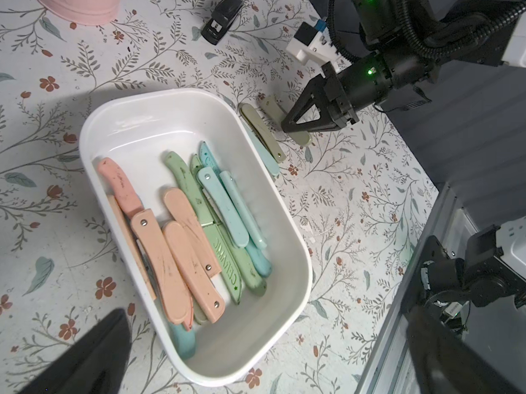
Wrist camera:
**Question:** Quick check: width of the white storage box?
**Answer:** 166 mm.

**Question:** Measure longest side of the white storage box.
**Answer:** 247 mm.

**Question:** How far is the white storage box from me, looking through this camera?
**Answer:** 303 mm.

